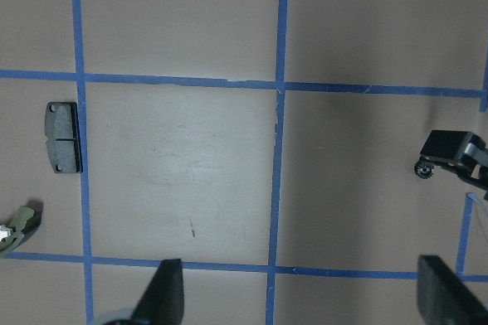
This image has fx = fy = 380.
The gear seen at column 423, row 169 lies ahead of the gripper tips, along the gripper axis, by 31 centimetres.
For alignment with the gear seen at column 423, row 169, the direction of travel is right.
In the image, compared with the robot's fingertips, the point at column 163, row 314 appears lower.
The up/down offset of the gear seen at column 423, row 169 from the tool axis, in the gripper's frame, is 3 centimetres down.
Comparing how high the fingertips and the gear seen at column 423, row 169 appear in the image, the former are lower.
